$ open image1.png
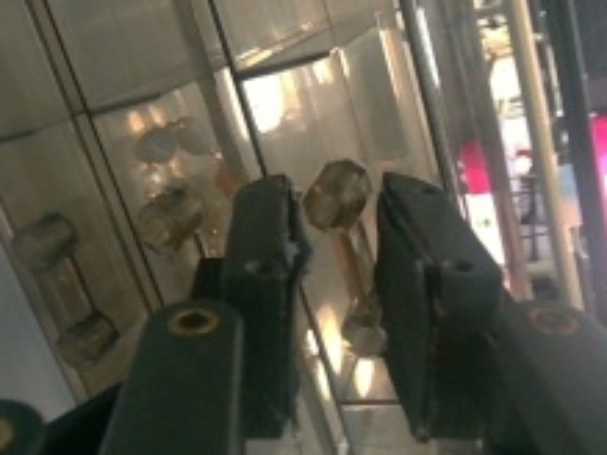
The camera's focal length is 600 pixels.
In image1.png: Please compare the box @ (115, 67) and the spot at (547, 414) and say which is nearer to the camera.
the spot at (547, 414)
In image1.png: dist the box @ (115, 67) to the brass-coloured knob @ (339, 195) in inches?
roughly 2.2 inches
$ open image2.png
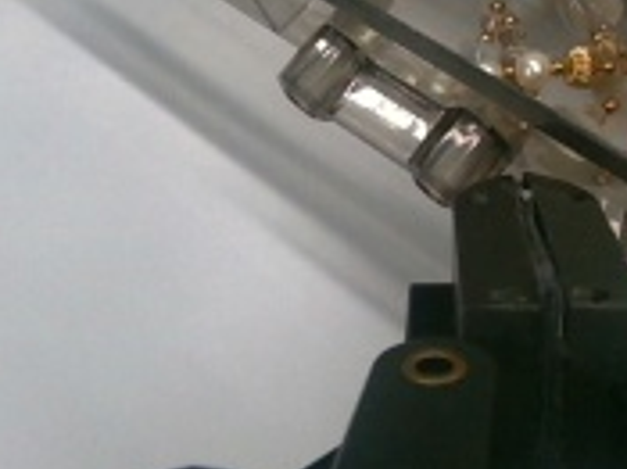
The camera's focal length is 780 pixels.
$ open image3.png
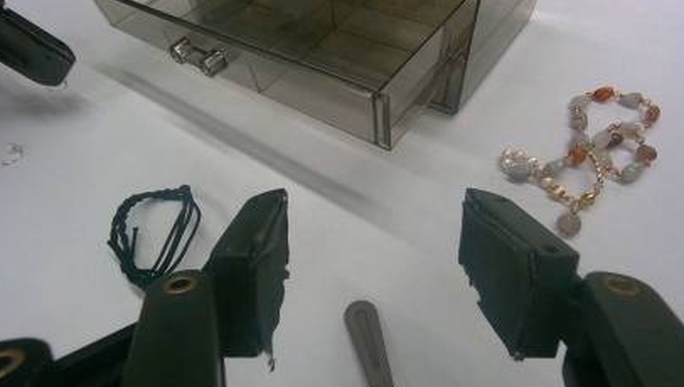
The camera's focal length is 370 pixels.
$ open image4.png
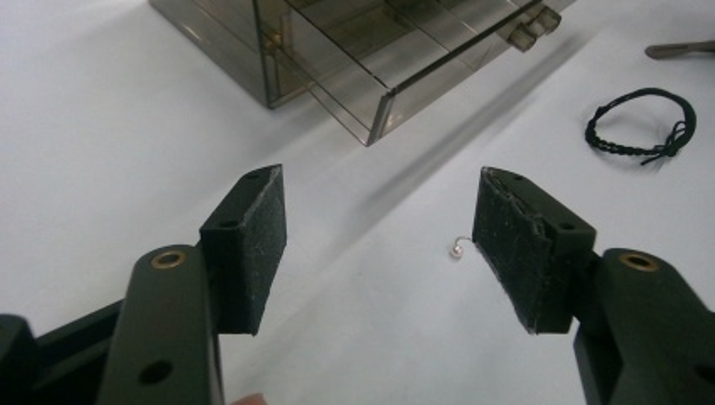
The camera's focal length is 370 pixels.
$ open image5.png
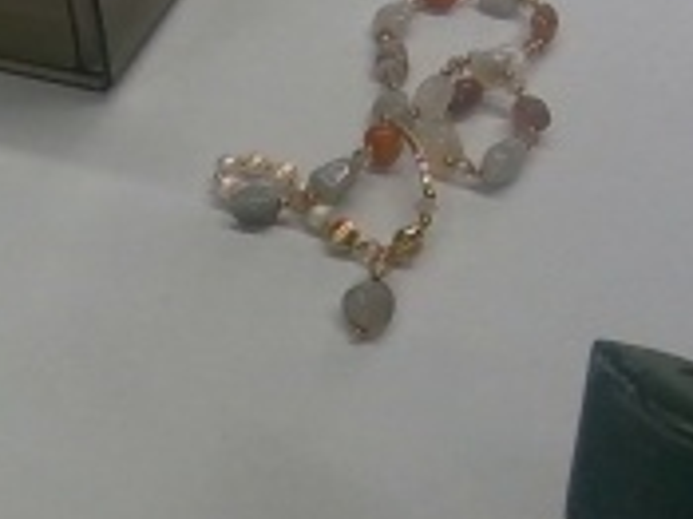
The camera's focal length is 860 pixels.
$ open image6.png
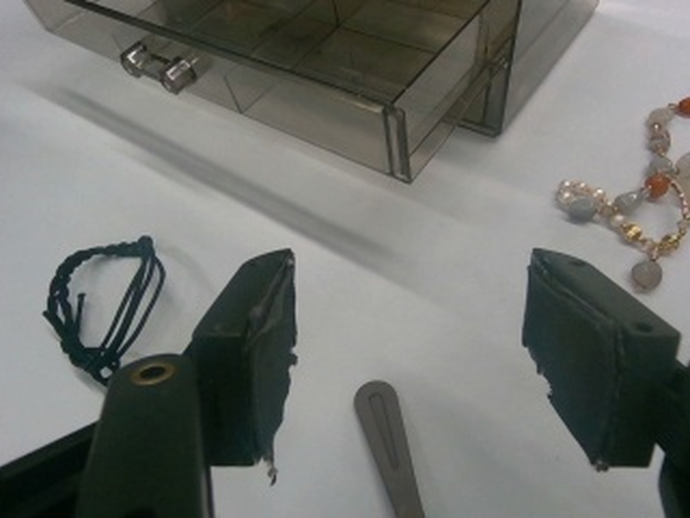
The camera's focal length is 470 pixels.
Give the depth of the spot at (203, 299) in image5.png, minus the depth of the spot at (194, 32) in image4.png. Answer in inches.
-1.7 inches
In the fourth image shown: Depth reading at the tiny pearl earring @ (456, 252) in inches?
roughly 6.6 inches
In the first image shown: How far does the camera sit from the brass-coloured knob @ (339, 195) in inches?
roughly 3.4 inches
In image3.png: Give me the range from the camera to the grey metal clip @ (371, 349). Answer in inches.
roughly 5.4 inches
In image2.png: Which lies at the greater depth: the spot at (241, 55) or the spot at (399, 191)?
the spot at (241, 55)
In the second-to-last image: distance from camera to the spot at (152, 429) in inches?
roughly 5.9 inches
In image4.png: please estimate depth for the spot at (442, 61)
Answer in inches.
roughly 5.7 inches
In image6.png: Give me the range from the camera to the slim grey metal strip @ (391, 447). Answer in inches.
roughly 5.3 inches
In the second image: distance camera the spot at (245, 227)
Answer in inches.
roughly 6.6 inches
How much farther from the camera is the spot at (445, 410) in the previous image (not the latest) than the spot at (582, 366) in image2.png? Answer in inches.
3.4 inches
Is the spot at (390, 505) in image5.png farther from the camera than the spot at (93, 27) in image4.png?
nope
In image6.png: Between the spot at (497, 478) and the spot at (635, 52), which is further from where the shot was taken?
the spot at (635, 52)
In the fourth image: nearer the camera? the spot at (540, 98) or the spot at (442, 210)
the spot at (442, 210)
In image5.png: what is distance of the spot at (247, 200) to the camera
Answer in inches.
roughly 7.1 inches
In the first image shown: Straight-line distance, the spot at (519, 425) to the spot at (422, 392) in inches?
roughly 0.7 inches
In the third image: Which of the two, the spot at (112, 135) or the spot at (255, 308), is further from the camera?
the spot at (112, 135)
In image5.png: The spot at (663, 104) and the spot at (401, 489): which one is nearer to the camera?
the spot at (401, 489)
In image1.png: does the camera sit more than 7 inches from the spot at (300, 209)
nope
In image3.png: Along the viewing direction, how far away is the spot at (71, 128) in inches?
roughly 9.4 inches
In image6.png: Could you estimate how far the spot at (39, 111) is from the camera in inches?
roughly 10.6 inches
